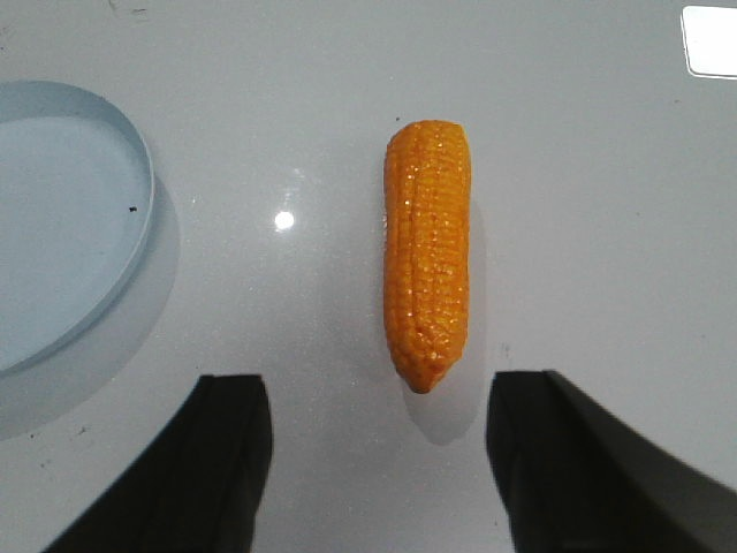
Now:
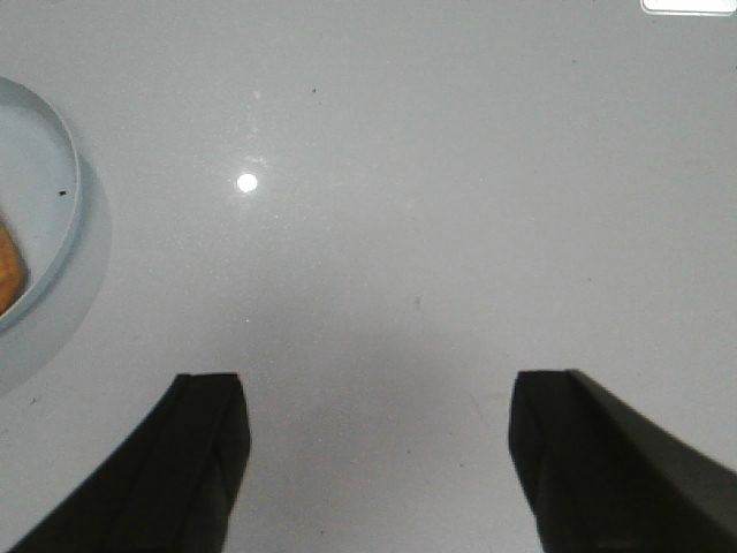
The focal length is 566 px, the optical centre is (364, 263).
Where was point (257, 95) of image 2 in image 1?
[338, 121]
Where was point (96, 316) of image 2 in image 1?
[157, 340]
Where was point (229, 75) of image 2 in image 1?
[311, 100]
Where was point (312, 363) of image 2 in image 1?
[388, 410]
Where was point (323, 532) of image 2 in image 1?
out of view
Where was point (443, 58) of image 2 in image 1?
[537, 93]
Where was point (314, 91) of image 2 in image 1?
[398, 120]
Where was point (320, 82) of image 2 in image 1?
[405, 111]
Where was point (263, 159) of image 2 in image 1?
[342, 186]
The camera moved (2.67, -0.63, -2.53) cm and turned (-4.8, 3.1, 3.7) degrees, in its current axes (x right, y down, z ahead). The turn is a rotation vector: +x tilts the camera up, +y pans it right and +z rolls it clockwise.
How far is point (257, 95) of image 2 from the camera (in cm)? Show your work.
In image 1: (338, 121)
Lens distortion: small
Without the rotation = (338, 121) rotated by (4.8, -3.1, -3.7) degrees = (295, 72)
Shift in x = 295 - 257 = 38 px
Pixels from centre = 295 - 364 = -69 px
Depth = (focal length * move right - pixels from centre * move ahead) / shift = (566 * 2.67 - (-69) * (-2.53)) / 38 = (1511.22 - 174.57) / 38 = 1336.65 / 38 = 35.2 cm
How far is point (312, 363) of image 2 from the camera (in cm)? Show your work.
In image 1: (388, 410)
Lens distortion: small
Without the rotation = (388, 410) rotated by (4.8, -3.1, -3.7) degrees = (365, 359)
Shift in x = 365 - 312 = 53 px
Pixels from centre = 365 - 364 = 1 px
Depth = (focal length * move right - pixels from centre * move ahead) / shift = (566 * 2.67 - 1 * (-2.53)) / 53 = (1511.22 - (-2.53)) / 53 = 1513.75 / 53 = 28.6 cm
